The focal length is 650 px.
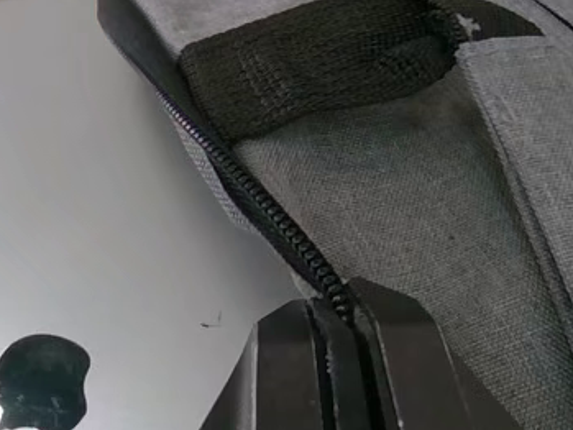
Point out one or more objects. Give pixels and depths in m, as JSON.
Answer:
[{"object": "dark logo", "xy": [33, 386], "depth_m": 0.137}, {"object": "black webbing handle", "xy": [327, 48], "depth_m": 0.128}]

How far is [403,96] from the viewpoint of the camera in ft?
0.41

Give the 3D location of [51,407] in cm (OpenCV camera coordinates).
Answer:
(-5.0, 4.1, 13.3)

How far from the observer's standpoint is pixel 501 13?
0.13 m

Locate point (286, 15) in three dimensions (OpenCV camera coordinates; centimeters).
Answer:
(0.0, -4.0, 13.4)

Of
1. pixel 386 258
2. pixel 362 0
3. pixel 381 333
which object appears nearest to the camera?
pixel 381 333

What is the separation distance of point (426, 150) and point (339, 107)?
0.060 ft

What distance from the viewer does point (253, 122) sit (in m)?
0.12

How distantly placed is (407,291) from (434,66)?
45 mm

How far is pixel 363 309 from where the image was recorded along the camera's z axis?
0.262 feet

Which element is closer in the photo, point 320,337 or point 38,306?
point 320,337

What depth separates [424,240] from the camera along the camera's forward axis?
111 mm

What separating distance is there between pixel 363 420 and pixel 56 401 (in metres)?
0.09

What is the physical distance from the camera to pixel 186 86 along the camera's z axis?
13.3cm

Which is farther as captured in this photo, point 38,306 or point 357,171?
point 38,306

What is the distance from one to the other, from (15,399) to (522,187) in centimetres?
11.0

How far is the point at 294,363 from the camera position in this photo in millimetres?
69

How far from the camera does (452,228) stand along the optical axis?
0.11m
